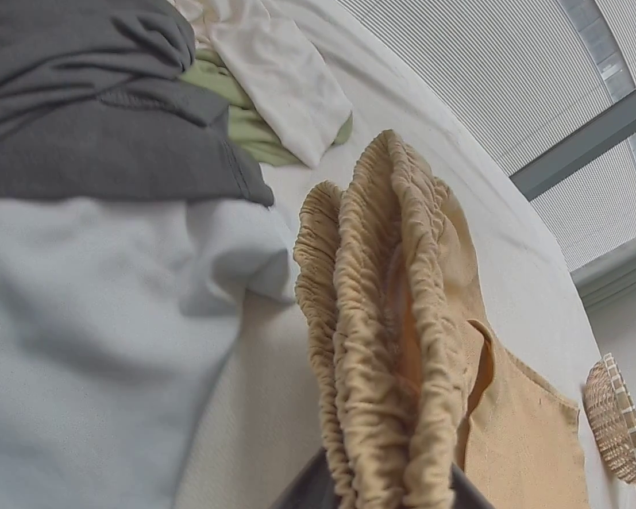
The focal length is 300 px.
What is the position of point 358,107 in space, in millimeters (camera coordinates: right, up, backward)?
(46, 185, -352)

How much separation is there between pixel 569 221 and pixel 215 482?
1.757 meters

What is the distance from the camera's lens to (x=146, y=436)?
3.31 inches

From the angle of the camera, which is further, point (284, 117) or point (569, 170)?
point (569, 170)

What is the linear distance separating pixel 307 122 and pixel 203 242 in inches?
6.18

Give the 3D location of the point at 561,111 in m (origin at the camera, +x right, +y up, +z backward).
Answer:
(1.040, 0.676, -0.983)

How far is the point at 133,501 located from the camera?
7.0 cm

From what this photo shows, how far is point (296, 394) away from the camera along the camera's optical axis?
0.134 metres

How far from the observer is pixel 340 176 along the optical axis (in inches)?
9.96

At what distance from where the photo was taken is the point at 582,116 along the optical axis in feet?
3.110

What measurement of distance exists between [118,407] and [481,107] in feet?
4.849

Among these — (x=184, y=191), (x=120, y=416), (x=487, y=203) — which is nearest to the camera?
(x=120, y=416)

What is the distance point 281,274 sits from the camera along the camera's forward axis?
138 millimetres

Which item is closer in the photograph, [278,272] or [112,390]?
[112,390]

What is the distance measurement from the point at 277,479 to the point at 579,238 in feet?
6.066

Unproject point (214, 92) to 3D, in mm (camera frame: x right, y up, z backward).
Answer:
(-66, 99, -172)

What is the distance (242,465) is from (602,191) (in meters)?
1.736

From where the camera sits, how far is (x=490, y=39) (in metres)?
0.893

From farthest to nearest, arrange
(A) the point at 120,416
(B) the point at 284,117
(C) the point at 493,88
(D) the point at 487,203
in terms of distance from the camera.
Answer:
1. (C) the point at 493,88
2. (D) the point at 487,203
3. (B) the point at 284,117
4. (A) the point at 120,416

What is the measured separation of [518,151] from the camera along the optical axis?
1200mm

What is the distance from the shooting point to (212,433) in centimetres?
10.4

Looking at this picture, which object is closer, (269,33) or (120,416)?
(120,416)

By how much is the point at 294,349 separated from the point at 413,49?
50.11 inches
